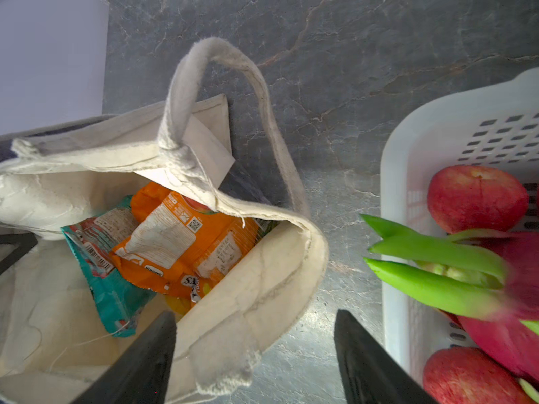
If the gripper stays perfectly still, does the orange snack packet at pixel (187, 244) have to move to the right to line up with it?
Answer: Yes.
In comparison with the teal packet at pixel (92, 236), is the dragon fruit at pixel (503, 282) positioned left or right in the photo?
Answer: Right.
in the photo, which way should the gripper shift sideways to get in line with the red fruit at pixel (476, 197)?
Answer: Right.
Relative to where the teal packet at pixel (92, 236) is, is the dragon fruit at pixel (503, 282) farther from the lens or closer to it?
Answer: Closer.
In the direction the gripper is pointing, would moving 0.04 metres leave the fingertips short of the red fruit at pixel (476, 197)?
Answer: Yes.
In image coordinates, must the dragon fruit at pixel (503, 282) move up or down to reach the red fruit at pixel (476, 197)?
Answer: Up.
